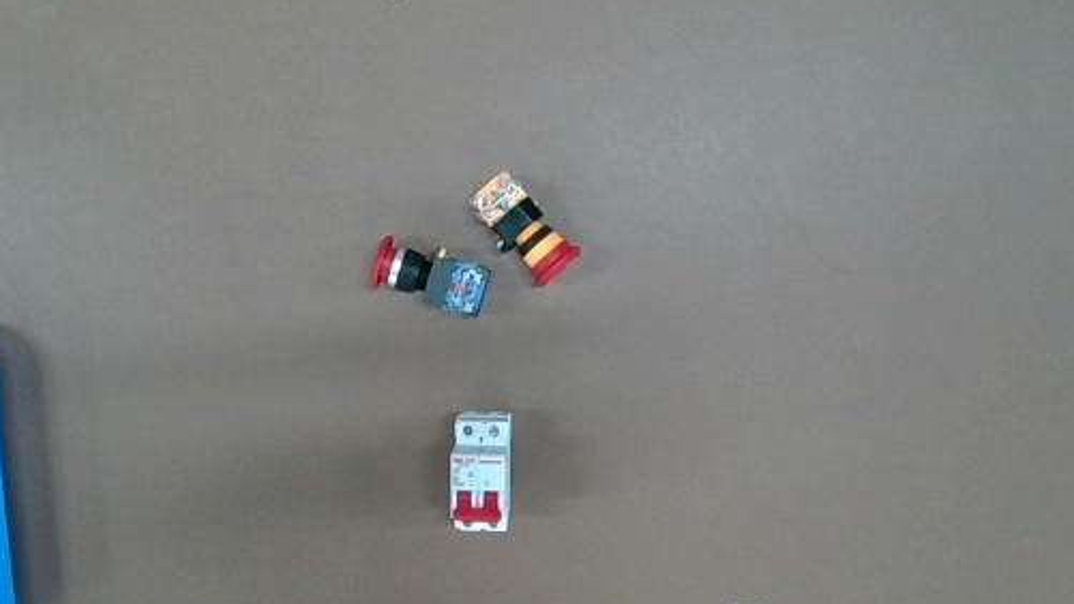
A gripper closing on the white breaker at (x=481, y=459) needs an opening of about 3.7 centimeters.
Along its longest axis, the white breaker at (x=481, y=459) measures 7.7 centimeters.
